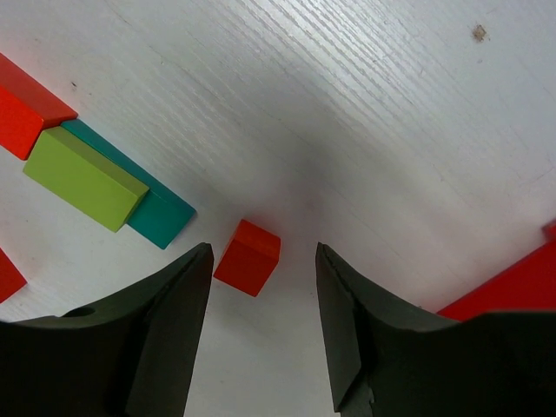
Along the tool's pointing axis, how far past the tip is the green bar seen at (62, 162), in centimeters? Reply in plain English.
The forward distance from the fingertips along the approach axis to the green bar seen at (62, 162) is 3.2 centimeters.
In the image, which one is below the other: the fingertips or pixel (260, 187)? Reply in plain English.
In the image, the fingertips are below pixel (260, 187).
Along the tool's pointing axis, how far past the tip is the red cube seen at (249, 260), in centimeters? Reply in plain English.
The forward distance from the fingertips along the approach axis to the red cube seen at (249, 260) is 0.7 centimeters.
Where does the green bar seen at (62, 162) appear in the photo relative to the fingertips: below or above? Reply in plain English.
The green bar seen at (62, 162) appears above the fingertips in the photo.
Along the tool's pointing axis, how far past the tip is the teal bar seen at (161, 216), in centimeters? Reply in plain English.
The forward distance from the fingertips along the approach axis to the teal bar seen at (161, 216) is 2.7 centimeters.
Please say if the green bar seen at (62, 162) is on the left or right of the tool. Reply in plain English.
In this image, the green bar seen at (62, 162) sits on the gripper's left.
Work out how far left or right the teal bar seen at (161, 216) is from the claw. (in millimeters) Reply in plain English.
Relative to the jaws, the side-to-side position of the teal bar seen at (161, 216) is 54 millimeters left.
